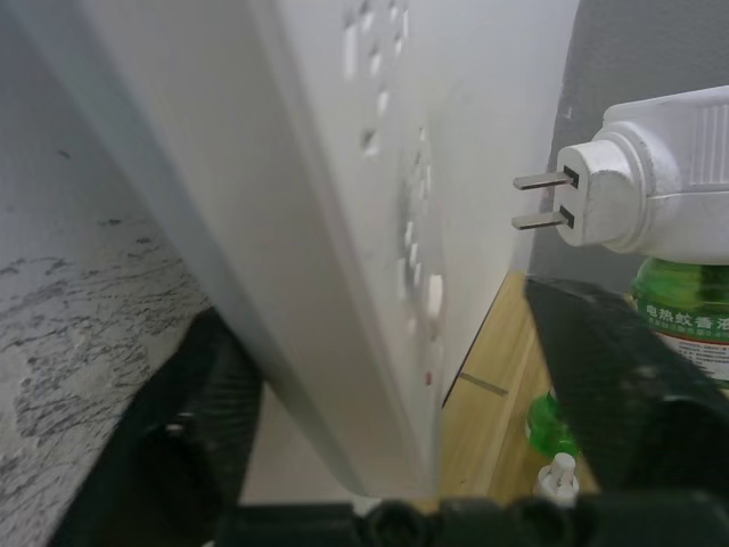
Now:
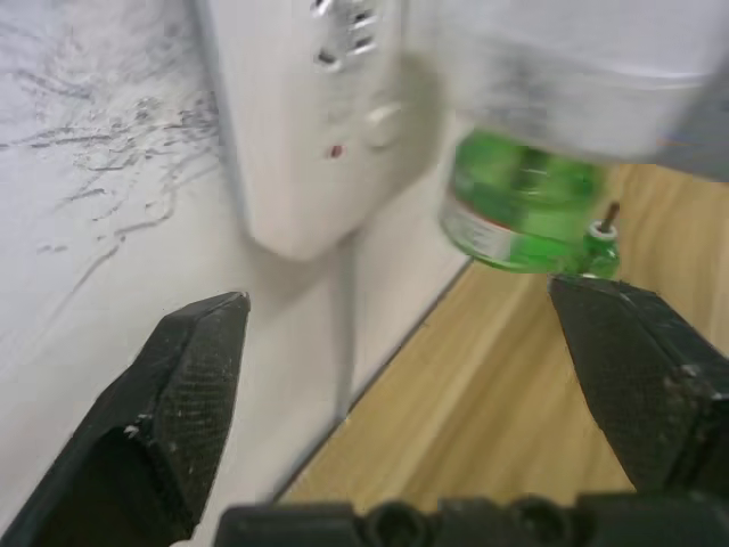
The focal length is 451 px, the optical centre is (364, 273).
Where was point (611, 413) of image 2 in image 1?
on the gripper
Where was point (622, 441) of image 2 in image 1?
on the gripper
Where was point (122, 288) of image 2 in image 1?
out of view
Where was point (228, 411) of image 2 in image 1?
on the gripper
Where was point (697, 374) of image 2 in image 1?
on the gripper
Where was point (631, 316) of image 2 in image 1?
on the gripper
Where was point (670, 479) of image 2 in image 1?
on the gripper
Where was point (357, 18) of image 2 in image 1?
moved
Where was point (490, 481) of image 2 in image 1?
out of view
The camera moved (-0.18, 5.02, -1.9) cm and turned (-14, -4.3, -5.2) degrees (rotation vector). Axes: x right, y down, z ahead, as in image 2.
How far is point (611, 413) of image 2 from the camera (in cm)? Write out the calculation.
In image 1: it moves with the camera, so can't triangulate
Estimated depth ≈ 8.0 cm
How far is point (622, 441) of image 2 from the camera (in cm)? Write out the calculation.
In image 1: it moves with the camera, so can't triangulate
Estimated depth ≈ 7.7 cm
